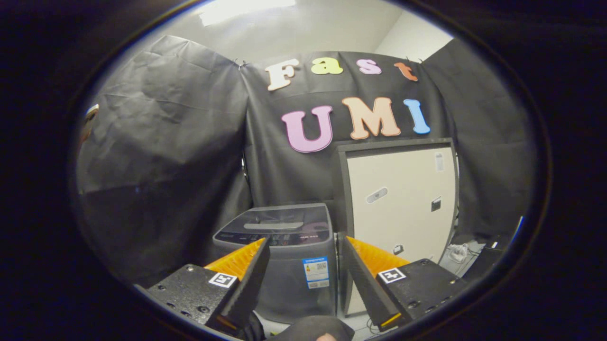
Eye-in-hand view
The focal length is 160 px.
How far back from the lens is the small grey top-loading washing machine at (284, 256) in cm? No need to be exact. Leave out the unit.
18
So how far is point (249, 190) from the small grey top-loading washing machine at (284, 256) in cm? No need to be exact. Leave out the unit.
29
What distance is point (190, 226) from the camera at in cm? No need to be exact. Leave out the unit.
29
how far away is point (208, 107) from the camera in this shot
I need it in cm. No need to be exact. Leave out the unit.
34
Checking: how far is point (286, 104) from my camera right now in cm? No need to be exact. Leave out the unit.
45
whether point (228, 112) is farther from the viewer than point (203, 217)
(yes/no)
yes
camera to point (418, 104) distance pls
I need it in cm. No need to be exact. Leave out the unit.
37
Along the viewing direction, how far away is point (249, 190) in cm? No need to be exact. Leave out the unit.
43
